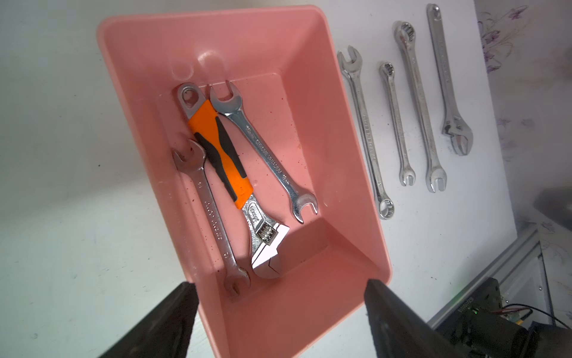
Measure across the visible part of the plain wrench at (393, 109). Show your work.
True size: about 18.0 cm
Edge pixels: (384, 62), (409, 184)
Size in the image = sqrt((409 - 384)^2 + (184 - 62)^2) = 125 px
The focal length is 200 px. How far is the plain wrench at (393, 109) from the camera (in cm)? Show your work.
Depth = focal length * true size / size in the image = 200 * 18.0 / 125 = 28.8 cm
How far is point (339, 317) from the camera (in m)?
0.167
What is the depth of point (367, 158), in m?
0.286
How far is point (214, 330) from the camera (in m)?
0.137
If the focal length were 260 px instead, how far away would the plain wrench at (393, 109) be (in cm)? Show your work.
Depth = focal length * true size / size in the image = 260 * 18.0 / 125 = 37.4 cm
